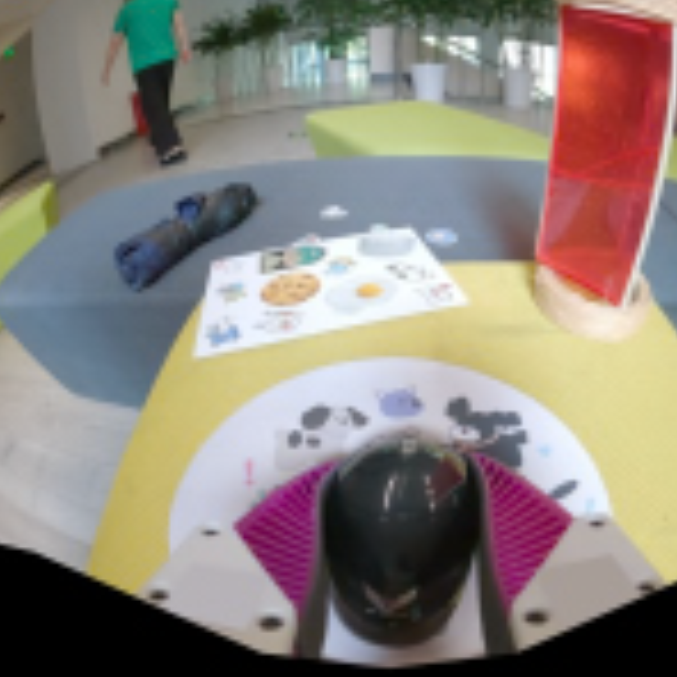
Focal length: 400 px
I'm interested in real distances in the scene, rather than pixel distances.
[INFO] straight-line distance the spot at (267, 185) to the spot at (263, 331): 47.2 cm
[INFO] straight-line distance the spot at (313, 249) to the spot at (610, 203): 27.2 cm
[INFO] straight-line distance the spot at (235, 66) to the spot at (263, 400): 630.1 cm
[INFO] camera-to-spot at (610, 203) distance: 20.6 cm
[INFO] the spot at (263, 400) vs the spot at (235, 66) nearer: the spot at (263, 400)
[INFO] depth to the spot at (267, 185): 68.2 cm
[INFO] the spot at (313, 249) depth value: 38.9 cm
